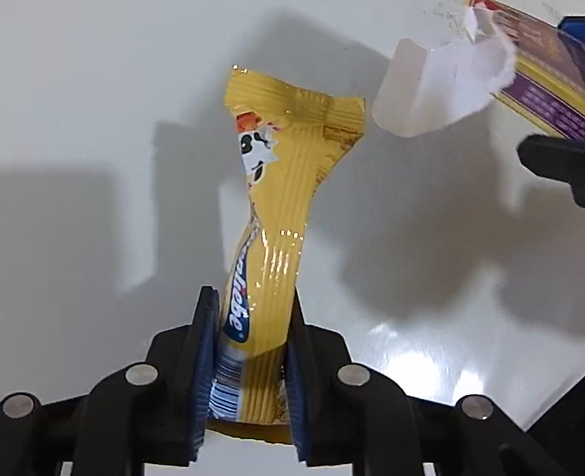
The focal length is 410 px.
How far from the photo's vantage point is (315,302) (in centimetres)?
16.0

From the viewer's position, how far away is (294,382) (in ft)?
0.28

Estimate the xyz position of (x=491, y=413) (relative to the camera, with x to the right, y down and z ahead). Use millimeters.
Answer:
(41, 36, 69)

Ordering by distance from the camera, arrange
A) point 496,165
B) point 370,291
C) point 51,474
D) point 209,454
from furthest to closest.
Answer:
point 496,165 > point 370,291 > point 209,454 > point 51,474

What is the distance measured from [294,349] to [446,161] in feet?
0.43

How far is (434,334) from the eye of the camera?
0.17 meters

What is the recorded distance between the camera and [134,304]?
0.485ft

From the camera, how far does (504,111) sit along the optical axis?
195 mm

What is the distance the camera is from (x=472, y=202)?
0.589 feet

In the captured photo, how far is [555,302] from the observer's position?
179mm

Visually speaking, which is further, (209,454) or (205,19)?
(205,19)

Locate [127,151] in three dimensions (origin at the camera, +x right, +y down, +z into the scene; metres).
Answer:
(-0.070, -0.036, 0.159)

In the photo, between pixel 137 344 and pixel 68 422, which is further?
pixel 137 344

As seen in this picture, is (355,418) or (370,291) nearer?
(355,418)

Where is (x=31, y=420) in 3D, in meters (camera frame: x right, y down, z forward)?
(-0.047, 0.036, 0.059)

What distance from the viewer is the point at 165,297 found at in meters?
0.15

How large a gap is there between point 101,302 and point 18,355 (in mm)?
46

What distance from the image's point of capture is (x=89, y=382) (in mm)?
139

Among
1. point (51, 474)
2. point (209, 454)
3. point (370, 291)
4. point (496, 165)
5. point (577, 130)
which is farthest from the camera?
point (496, 165)

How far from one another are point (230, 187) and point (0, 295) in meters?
0.11

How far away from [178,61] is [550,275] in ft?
0.71

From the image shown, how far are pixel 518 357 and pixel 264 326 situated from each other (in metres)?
0.14

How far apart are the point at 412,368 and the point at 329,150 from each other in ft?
0.35
